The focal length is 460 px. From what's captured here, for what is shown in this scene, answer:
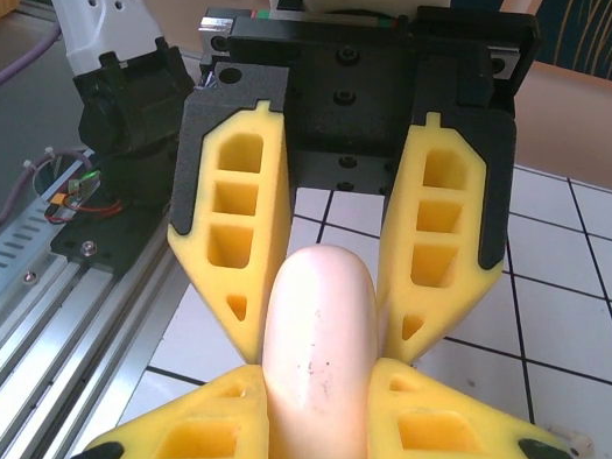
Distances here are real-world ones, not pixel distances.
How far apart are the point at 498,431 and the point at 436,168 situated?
72 millimetres

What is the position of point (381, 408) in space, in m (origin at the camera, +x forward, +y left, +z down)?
(0.072, -0.012, 0.028)

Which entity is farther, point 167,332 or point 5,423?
point 167,332

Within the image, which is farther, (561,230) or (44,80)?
(44,80)

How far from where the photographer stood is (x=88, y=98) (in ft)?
1.145

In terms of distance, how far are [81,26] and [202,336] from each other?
24.7 cm

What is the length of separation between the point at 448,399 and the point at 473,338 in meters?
0.365

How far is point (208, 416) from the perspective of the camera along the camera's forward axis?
0.071 metres

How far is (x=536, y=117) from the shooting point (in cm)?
64.2

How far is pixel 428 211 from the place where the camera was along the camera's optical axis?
114 millimetres

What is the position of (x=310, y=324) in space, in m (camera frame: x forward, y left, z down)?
(0.084, -0.001, 0.017)

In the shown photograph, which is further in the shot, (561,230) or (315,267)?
(561,230)

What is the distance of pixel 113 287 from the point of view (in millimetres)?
387

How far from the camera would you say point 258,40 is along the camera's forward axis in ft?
0.413

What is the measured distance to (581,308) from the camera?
454 mm

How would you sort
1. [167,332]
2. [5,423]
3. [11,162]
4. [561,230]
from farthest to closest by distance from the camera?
[561,230], [11,162], [167,332], [5,423]

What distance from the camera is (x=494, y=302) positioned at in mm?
442

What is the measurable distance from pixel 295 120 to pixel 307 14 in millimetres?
31

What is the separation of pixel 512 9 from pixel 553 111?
15.6 centimetres

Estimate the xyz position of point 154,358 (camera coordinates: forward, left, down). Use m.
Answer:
(0.348, 0.115, 0.097)

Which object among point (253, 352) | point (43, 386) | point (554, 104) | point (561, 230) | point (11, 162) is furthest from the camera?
point (554, 104)

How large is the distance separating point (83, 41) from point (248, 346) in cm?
30.9

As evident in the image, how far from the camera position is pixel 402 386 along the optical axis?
8.0 centimetres
